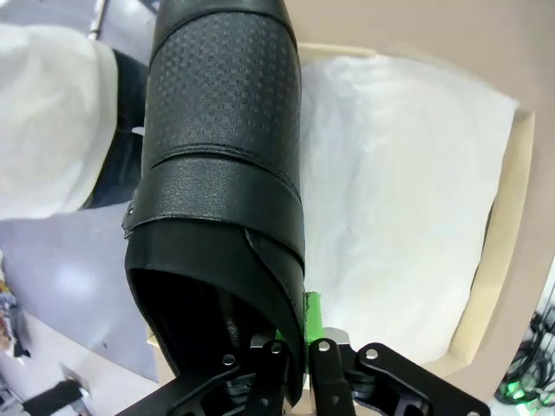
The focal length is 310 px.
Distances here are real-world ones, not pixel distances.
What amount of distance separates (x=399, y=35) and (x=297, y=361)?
0.368 meters

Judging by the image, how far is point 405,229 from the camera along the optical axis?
0.884ft

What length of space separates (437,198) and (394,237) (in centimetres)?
6.2

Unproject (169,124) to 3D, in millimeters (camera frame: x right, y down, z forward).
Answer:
(-38, -33, 104)

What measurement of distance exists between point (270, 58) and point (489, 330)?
0.459 metres

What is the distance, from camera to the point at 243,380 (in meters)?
0.094

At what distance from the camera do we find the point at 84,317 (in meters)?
1.947

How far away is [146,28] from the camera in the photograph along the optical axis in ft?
4.182

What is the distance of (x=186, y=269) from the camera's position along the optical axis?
8.4cm

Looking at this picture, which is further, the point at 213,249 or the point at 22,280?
the point at 22,280

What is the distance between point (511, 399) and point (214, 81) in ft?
2.495

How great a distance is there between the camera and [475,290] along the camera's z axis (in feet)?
1.128

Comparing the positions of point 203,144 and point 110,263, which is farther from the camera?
point 110,263

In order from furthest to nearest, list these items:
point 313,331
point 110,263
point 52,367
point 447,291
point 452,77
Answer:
point 52,367 → point 110,263 → point 447,291 → point 452,77 → point 313,331

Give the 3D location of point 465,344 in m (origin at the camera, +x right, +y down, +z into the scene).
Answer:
(0.255, 0.174, 0.348)

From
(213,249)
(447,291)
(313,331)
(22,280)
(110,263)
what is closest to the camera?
(213,249)

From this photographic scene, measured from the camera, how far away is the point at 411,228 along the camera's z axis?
10.73 inches

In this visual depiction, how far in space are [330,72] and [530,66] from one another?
0.299 m

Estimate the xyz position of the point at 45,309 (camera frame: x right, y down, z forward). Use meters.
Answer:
(-1.991, 0.807, 2.095)

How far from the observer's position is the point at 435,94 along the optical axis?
23.3 cm

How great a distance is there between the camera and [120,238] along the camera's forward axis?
5.496ft

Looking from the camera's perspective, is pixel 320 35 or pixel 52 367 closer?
pixel 320 35

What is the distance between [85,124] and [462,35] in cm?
57.2
